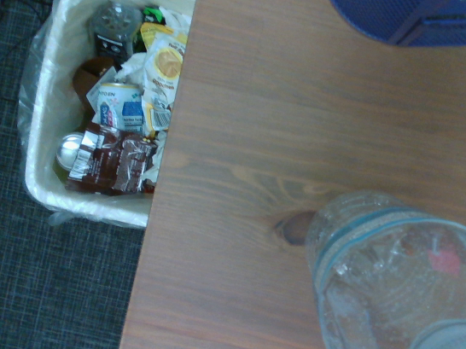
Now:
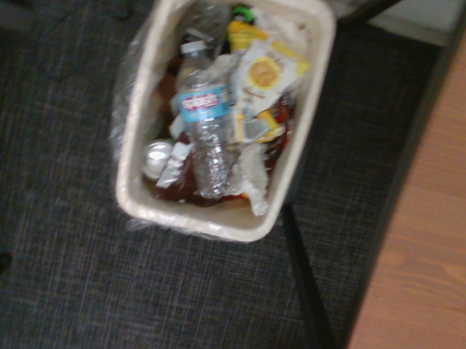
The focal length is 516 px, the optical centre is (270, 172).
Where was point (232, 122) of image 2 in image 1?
[141, 110]
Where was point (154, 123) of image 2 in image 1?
[68, 116]
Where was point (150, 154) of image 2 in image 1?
[63, 145]
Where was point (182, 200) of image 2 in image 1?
[98, 193]
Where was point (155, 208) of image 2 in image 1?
[64, 195]
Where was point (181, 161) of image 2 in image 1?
[91, 151]
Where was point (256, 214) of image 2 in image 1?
hidden
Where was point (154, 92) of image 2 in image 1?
[65, 86]
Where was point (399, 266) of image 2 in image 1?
[180, 168]
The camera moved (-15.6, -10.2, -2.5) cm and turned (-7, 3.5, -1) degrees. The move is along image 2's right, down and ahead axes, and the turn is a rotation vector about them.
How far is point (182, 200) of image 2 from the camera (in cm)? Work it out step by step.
In image 1: (98, 193)
Lens distortion: small
Corrected for the turn = (98, 193) rotated by (7, -3.5, 1) degrees = (62, 126)
Disparity in x = 62 - 182 = -120 px
Pixels from centre = 62 - 270 = -208 px
Depth = (focal length · move right - pixels from centre · move ahead) / disparity = (516 · (-15.6) - (-208) · (-2.5)) / (-120) = (-8049.6 - 520) / (-120) = -8569.6 / (-120) = 71.4 cm
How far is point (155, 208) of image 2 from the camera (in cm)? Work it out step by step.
In image 1: (64, 195)
Lens distortion: small
Corrected for the turn = (64, 195) rotated by (7, -3.5, 1) degrees = (26, 128)
Disparity in x = 26 - 155 = -129 px
Pixels from centre = 26 - 270 = -244 px
Depth = (focal length · move right - pixels from centre · move ahead) / disparity = (516 · (-15.6) - (-244) · (-2.5)) / (-129) = (-8049.6 - 610) / (-129) = -8659.6 / (-129) = 67.1 cm
